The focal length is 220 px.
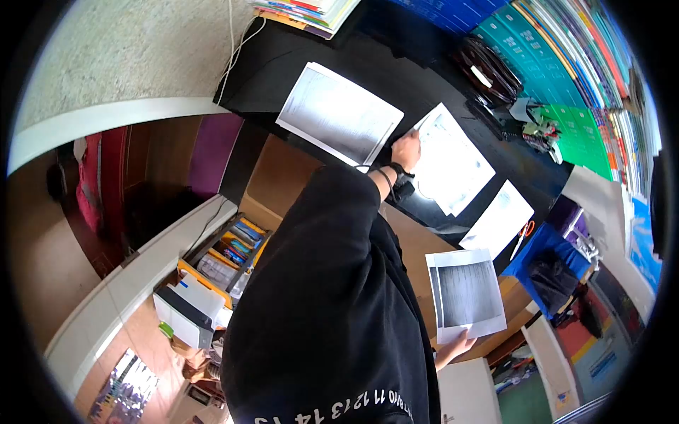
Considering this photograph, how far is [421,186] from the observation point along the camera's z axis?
2.095ft

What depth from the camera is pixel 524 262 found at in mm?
916

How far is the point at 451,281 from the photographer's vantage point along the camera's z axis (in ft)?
1.87

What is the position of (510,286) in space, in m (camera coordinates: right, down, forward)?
(1.524, 0.717, 1.336)

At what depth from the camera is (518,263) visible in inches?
37.26

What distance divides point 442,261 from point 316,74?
69.0cm

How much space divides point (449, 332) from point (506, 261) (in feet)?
1.50

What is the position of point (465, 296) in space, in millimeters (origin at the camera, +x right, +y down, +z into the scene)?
(390, 277, 529)

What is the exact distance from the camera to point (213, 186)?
1.55m

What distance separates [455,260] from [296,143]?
62.5 centimetres

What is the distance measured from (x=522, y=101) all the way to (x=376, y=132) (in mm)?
488

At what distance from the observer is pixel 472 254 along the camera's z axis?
1.998 feet

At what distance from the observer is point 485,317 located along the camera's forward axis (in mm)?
456

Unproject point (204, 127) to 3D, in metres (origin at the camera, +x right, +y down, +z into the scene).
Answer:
(-1.026, -0.604, 1.387)

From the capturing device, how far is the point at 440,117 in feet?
1.78

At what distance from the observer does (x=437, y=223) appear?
0.67 m

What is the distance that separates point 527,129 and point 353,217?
0.66 meters
